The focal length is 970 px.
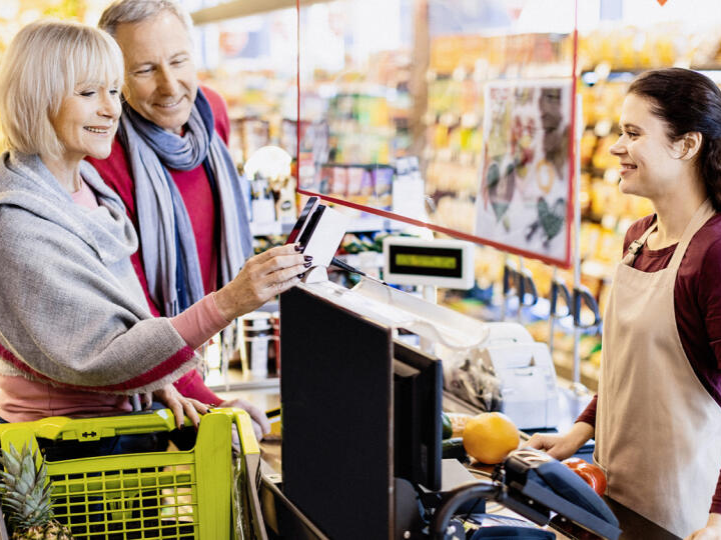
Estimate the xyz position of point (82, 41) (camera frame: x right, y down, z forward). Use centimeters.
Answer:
(-57, -47, 200)

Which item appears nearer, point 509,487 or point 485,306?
point 509,487

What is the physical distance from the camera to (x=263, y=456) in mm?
2157

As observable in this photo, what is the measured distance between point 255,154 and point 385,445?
284 centimetres

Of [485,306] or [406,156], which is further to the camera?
[485,306]

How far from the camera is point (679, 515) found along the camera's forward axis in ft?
6.10

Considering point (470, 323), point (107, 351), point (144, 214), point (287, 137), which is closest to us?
point (470, 323)

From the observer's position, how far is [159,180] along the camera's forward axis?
8.10 feet

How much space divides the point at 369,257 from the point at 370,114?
1.69m

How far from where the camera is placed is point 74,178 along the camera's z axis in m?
2.12

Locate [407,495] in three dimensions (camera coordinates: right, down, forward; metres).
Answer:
(0.06, 0.30, 1.28)

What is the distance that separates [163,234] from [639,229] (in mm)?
1149

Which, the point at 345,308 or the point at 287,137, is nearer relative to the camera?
the point at 345,308

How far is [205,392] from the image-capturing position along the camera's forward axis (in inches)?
89.3

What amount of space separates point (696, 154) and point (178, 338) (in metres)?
1.06

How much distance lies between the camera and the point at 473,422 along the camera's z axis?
204 centimetres

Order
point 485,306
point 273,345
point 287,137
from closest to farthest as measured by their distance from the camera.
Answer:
point 273,345 < point 287,137 < point 485,306

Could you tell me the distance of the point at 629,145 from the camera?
1905mm

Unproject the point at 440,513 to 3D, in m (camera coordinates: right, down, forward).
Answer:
(0.10, 0.31, 1.25)

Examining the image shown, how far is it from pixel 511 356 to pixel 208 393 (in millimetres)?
748

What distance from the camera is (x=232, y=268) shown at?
2.68 meters

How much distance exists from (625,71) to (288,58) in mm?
2605

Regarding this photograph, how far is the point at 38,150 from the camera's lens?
1989 millimetres
